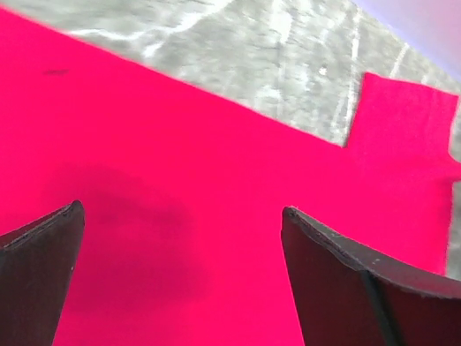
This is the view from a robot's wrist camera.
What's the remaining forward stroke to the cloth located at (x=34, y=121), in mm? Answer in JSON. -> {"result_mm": 94}
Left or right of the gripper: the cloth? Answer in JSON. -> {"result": "left"}
